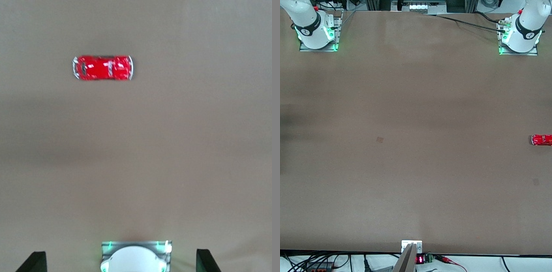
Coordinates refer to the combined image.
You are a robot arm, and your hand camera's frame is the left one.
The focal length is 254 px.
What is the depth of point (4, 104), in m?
0.536
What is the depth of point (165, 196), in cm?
64.5
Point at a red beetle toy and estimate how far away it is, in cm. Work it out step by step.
Position in the image: (103, 68)
Edges: (73, 68), (133, 68)
Size in pixels = 133 - 73 = 60 px
Real size: about 11.9 cm
Distance = focal length * real size / size in pixels = 254 * 11.9 / 60 = 50.4 cm
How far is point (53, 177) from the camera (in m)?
0.615
